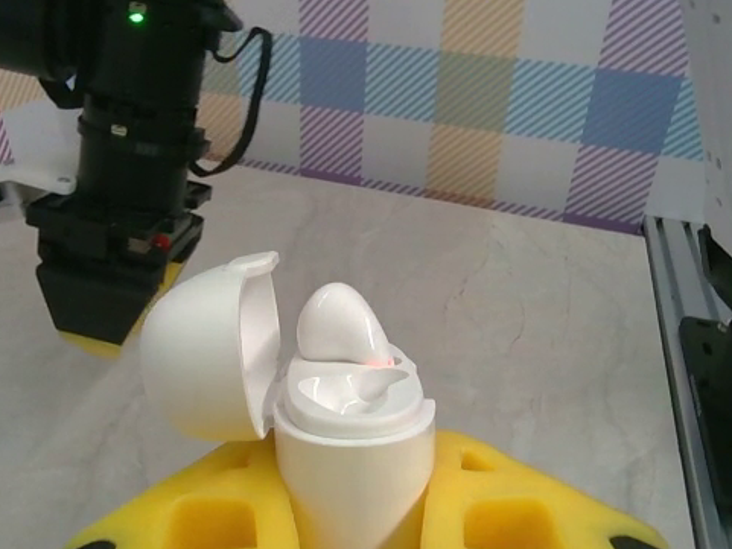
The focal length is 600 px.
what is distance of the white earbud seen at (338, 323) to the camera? 8.5 cm
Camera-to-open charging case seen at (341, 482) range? 6.8 cm
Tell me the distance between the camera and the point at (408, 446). 6.8 cm
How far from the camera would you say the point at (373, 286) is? 55.6 cm
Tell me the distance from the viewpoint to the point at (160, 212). 30.9 cm
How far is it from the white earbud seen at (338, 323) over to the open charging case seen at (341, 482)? 2.4 cm
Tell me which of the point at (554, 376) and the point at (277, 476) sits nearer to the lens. The point at (277, 476)
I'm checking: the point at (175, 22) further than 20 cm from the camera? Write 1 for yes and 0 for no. 1
